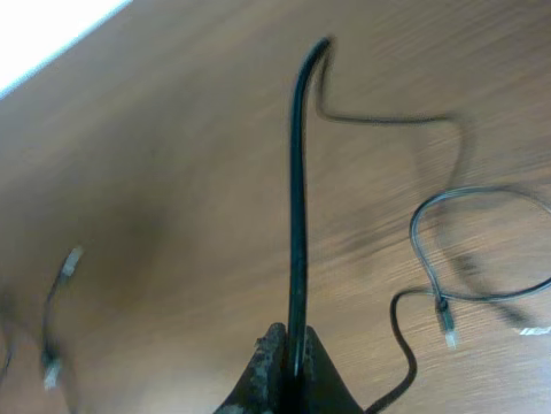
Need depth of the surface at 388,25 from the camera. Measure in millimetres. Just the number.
357
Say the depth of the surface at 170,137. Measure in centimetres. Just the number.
44.7
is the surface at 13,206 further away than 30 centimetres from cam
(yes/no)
yes
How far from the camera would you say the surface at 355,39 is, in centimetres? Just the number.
36.9
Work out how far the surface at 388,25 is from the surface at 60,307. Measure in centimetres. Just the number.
50.7
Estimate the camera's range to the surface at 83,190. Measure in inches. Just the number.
19.4
